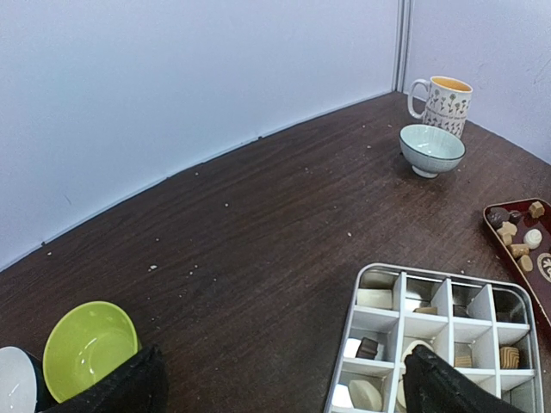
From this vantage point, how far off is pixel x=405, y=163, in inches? 18.4 inches from the camera.
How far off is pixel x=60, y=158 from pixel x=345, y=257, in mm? I'd say 453 millimeters.
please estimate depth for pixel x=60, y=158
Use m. 0.364 meters from the camera.
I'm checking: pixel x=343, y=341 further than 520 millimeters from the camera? no
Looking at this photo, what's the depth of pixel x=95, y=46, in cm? Around 31.7 centimeters.
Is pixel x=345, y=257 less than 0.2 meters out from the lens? no
